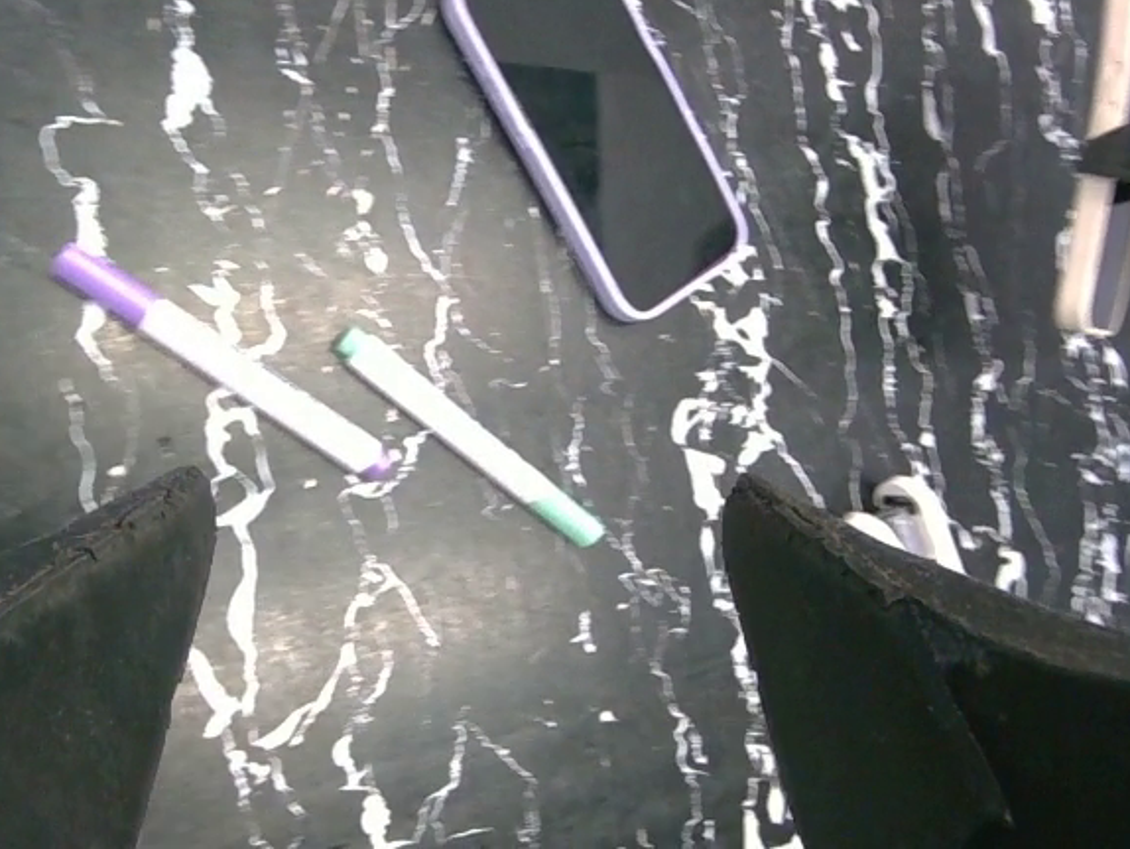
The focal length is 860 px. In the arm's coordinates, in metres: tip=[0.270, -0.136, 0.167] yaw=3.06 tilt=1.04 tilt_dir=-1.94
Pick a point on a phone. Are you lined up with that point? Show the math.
Phone: at (548, 32)
Spot straight below the gripper: (269, 474)
Offset right in the image ~ 0.098 m
Offset up in the image ~ 0.170 m
Image right, in the arm's axes = (cos(yaw), sin(yaw)) = (cos(3.06), sin(3.06)) = (-0.997, 0.082)
Image up, in the arm's axes = (-sin(yaw), cos(yaw)) = (-0.082, -0.997)
Move = offset right * image right + offset up * image up = 0.098 * (-0.997, 0.082) + 0.170 * (-0.082, -0.997) = (-0.112, -0.161) m
Goal = tip + move = (0.270, -0.136) + (-0.112, -0.161) = (0.158, -0.297) m
Length of the move = sqrt((-0.112)**2 + (-0.161)**2) = 0.196 m
Lined up (within 0.02 m)? 0.196 >= 0.02, so no
